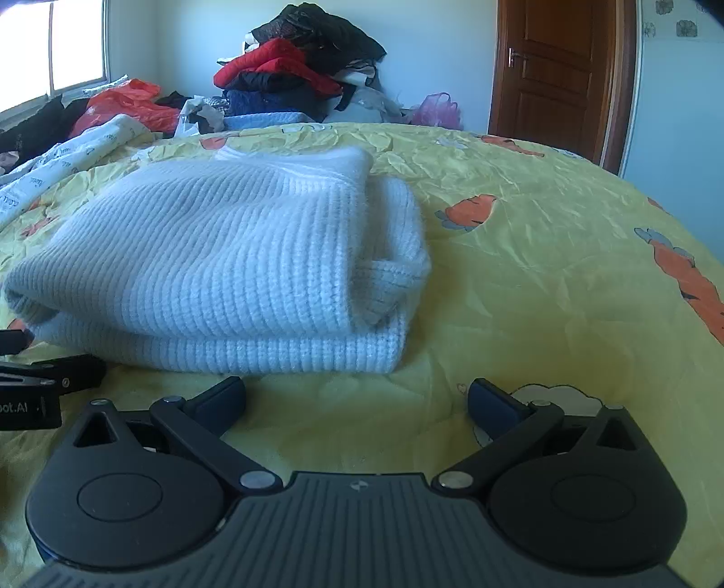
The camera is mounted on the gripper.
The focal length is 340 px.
In this picture, how far from the camera is pixel x=366, y=385 in centimeters? Format: JSON Answer: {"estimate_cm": 14.2}
In three-dimensional space, how far apart are pixel x=311, y=172 and pixel x=476, y=27 in centimeters? Format: JSON Answer: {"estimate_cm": 232.8}
How far does pixel x=239, y=97 sit from pixel x=93, y=195 in centimeters? Format: JSON Answer: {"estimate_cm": 134.9}
What depth does the camera see pixel x=93, y=195 at in centimeters? Format: JSON Answer: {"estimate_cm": 36.9}
